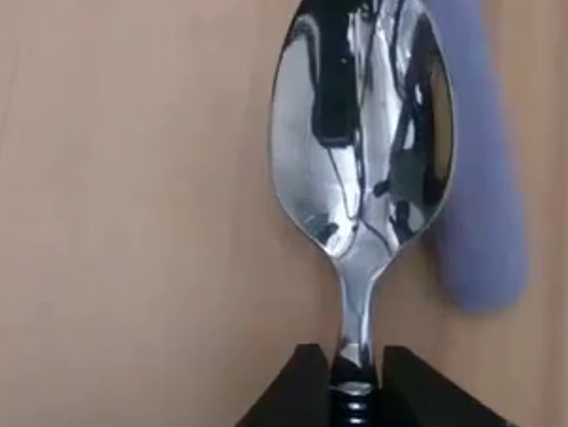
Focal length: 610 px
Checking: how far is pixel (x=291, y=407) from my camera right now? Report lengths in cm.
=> 7.7
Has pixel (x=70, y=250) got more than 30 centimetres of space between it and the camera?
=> no
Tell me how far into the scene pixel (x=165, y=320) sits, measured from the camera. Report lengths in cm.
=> 12.2
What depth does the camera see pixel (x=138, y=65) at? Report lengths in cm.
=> 13.5
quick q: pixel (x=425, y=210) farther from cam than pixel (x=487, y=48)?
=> no
